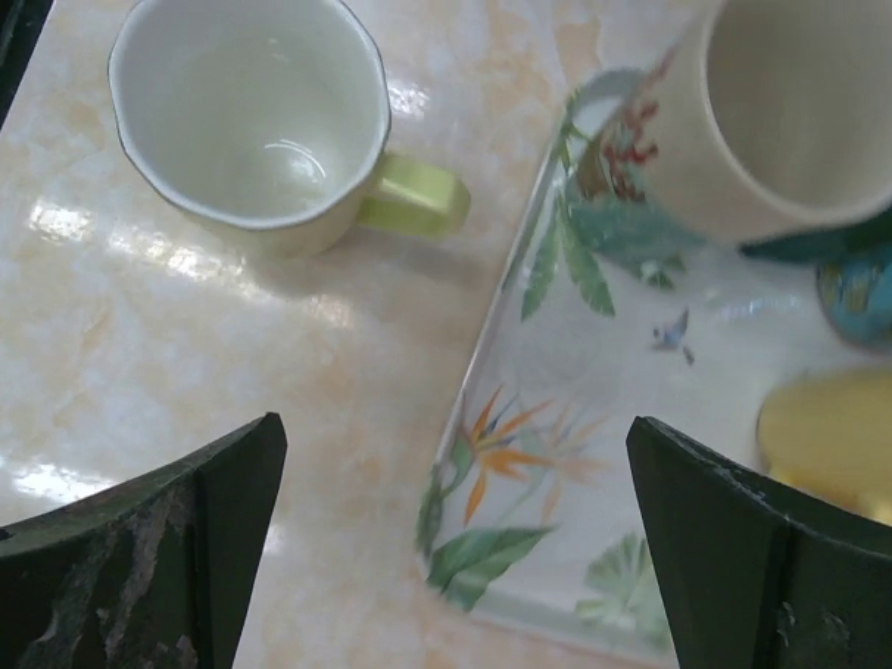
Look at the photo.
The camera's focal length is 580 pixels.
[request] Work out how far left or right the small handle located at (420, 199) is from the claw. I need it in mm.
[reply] Left by 14 millimeters
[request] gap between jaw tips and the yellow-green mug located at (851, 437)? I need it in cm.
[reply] Roughly 21.3 centimeters
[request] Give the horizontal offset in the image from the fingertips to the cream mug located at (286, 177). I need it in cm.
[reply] Left by 8.8 centimeters
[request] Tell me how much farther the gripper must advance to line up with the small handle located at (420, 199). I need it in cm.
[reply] Roughly 9.4 centimeters
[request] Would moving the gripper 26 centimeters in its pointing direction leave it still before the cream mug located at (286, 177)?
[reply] No
